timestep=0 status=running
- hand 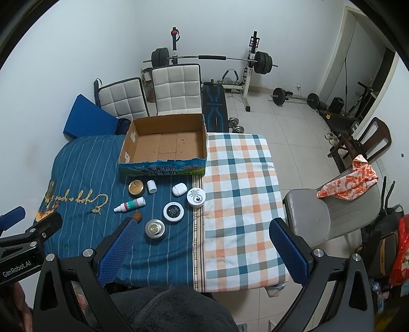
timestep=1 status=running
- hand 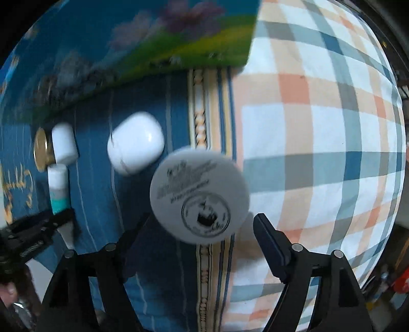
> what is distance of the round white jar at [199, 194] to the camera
Maybe 91 millimeters.
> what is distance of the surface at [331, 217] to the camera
Roughly 112 millimeters.
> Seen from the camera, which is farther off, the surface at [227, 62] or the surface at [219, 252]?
The surface at [219, 252] is further away.
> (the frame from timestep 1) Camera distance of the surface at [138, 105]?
It's about 122 millimeters away.
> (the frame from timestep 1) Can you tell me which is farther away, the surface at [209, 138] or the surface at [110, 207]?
I think the surface at [110, 207].
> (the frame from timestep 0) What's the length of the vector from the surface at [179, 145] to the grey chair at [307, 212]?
I'd say 824 millimeters.
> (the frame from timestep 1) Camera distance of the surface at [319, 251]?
Depth: 117 millimeters.
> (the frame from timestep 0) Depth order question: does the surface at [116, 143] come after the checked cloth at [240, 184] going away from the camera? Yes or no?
Yes.
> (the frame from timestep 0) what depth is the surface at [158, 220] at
It's 468 millimeters away.
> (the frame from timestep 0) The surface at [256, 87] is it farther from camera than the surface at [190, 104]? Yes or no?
Yes.
